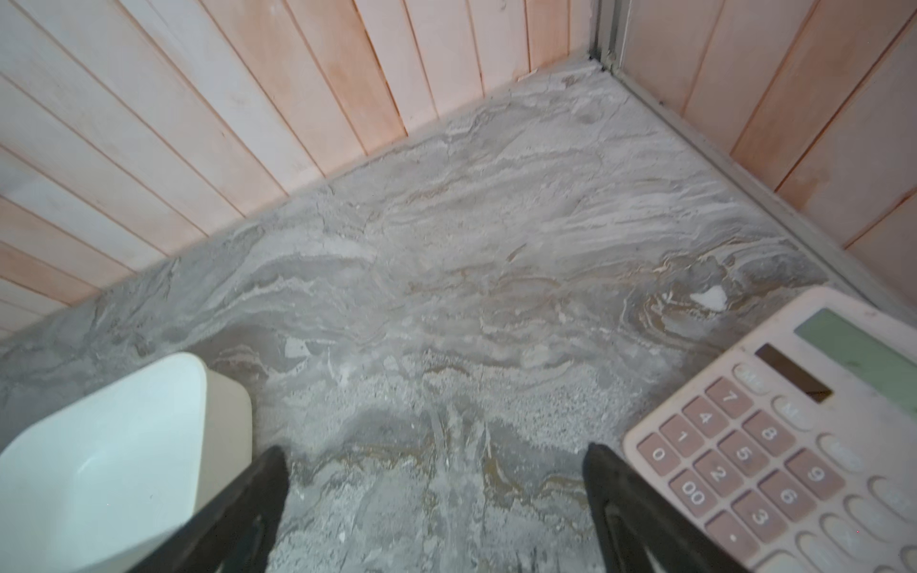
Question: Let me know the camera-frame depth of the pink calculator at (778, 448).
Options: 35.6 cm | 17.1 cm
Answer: 17.1 cm

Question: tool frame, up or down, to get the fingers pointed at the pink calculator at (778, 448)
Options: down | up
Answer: down

